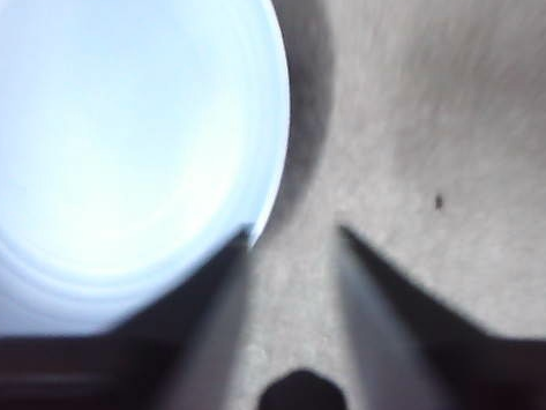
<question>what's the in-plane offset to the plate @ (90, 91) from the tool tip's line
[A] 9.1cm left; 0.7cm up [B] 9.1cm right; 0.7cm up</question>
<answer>[A]</answer>
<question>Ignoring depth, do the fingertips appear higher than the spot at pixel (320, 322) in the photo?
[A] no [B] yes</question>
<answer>[B]</answer>
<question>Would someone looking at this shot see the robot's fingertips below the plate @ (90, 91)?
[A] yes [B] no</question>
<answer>[A]</answer>
